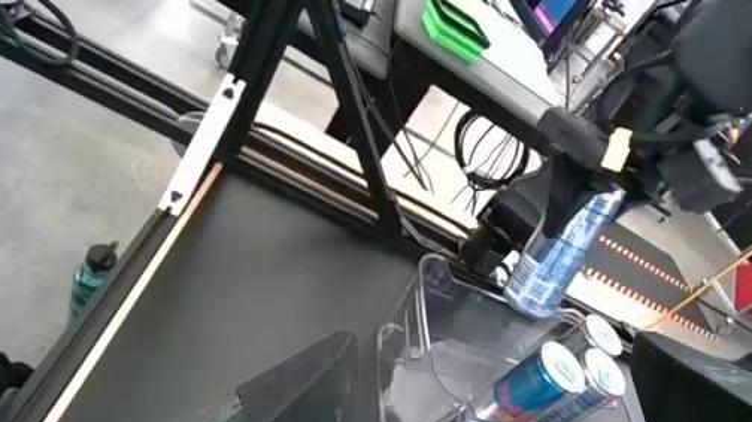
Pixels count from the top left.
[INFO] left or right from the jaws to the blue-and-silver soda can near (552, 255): right
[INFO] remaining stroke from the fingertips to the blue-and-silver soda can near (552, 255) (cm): 30.2
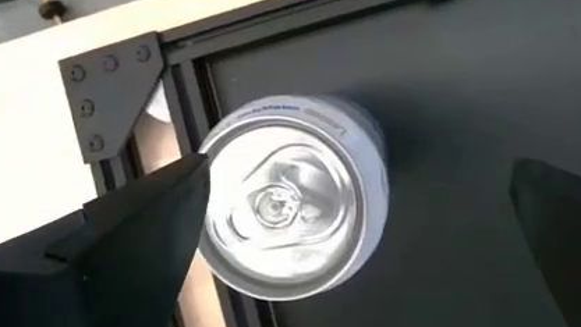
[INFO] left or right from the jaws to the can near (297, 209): left
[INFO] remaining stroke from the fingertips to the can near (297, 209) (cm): 1.1
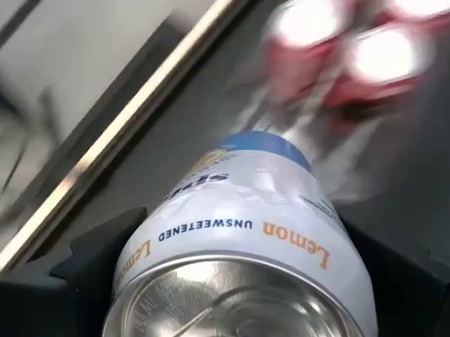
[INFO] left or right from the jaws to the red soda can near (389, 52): right
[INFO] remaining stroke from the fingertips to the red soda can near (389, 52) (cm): 18.5
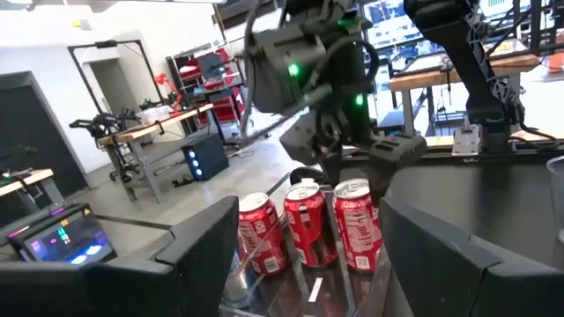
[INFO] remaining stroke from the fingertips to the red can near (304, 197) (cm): 27.2
